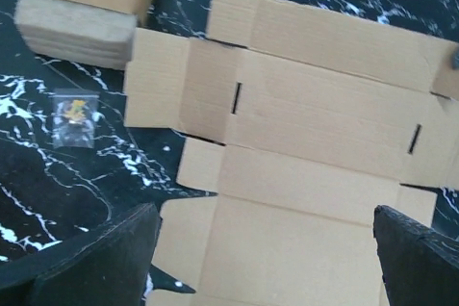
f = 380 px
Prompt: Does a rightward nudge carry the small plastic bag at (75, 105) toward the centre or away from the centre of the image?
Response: toward the centre

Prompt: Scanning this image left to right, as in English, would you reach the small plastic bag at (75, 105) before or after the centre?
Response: before

